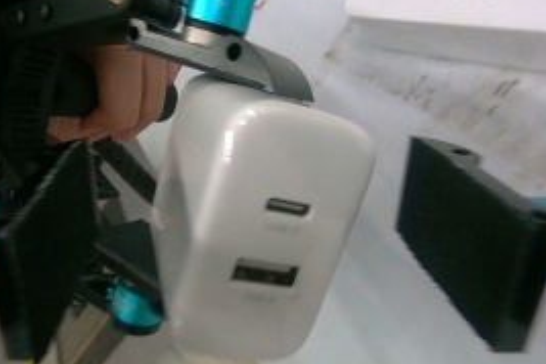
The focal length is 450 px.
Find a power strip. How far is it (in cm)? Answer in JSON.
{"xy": [530, 7], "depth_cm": 14.7}
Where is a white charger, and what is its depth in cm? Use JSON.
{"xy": [264, 174], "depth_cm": 7.4}
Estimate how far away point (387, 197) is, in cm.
19.7
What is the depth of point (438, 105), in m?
0.192
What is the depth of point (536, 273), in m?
0.075
